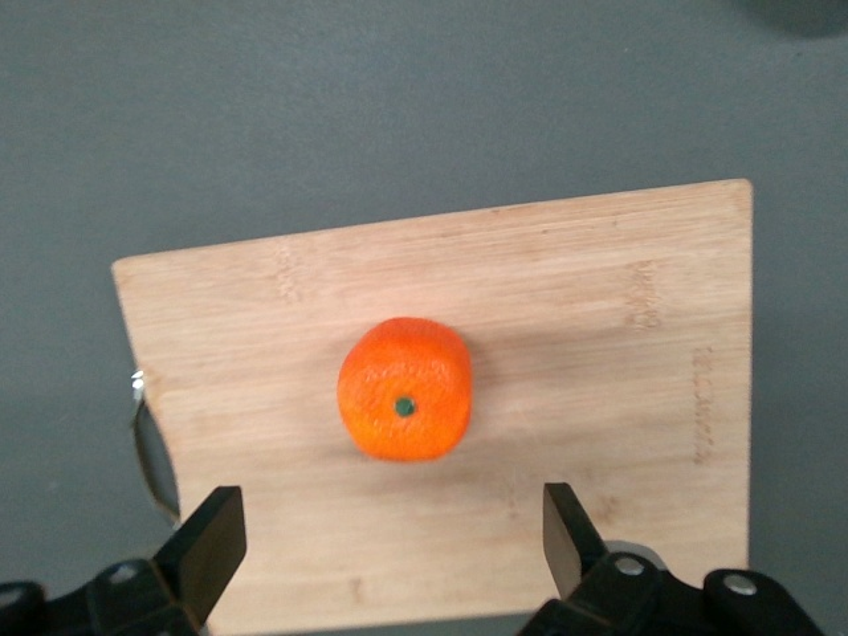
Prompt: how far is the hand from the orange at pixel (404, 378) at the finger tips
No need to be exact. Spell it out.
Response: Seventy-one millimetres.

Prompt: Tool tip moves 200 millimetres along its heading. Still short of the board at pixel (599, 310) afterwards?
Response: No.

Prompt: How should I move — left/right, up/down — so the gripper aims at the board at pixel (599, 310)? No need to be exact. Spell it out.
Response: One hundred millimetres to the right / sixty millimetres up.

